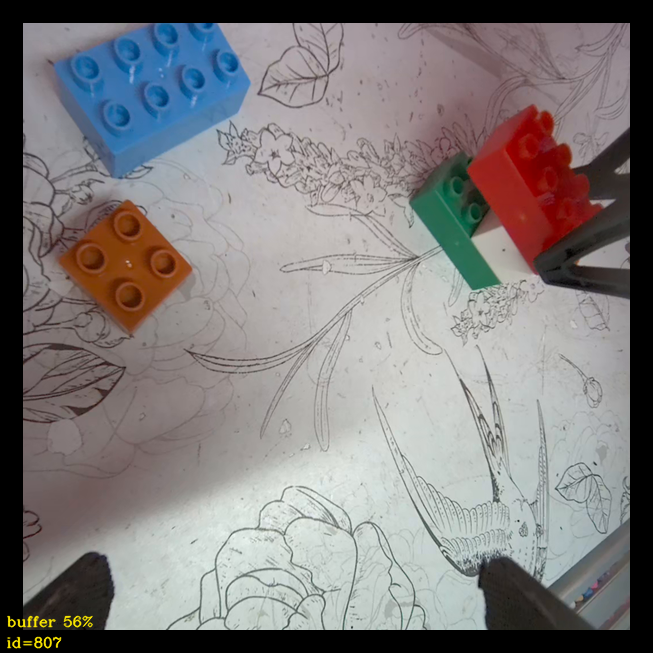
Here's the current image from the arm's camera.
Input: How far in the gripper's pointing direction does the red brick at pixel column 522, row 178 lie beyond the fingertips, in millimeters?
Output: about 120mm
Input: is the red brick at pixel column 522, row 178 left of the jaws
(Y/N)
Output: N
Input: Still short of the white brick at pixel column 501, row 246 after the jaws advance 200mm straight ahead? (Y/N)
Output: N
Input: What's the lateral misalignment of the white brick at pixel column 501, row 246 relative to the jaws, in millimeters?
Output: 102mm right
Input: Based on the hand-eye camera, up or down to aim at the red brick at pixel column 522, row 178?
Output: up
